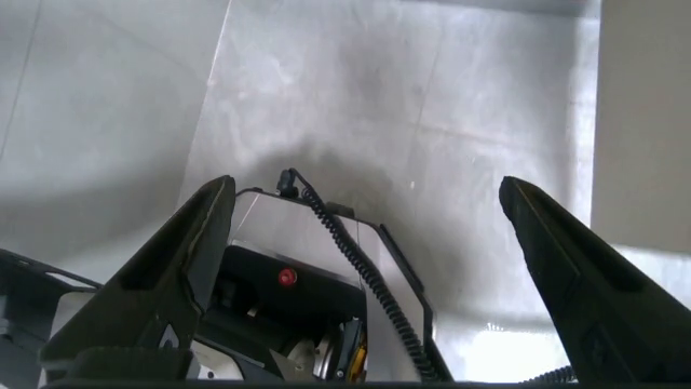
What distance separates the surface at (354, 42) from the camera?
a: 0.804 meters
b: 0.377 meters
a: 0.804 meters
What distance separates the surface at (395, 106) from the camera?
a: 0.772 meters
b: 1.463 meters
a: 0.772 meters
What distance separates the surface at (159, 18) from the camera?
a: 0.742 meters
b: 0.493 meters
a: 0.742 meters
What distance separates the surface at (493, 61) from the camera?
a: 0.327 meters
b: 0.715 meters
b: 0.715 meters
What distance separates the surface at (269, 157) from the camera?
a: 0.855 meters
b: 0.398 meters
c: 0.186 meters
a: 0.855 meters
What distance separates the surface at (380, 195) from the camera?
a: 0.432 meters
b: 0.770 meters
b: 0.770 meters
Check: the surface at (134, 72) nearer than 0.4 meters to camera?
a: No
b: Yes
a: No
